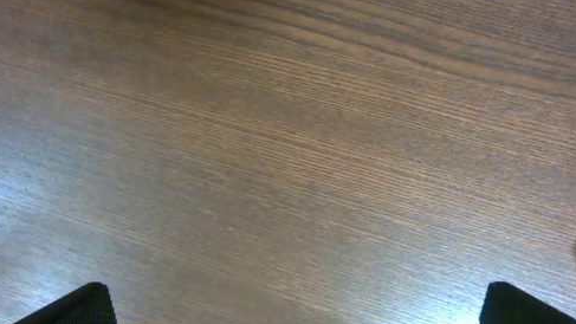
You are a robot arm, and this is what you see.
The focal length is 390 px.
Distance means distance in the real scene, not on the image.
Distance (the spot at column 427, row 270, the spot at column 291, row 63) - 0.17 meters
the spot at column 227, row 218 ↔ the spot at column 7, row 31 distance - 0.22 meters
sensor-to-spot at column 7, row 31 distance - 0.30 meters
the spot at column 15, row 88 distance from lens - 0.30 meters
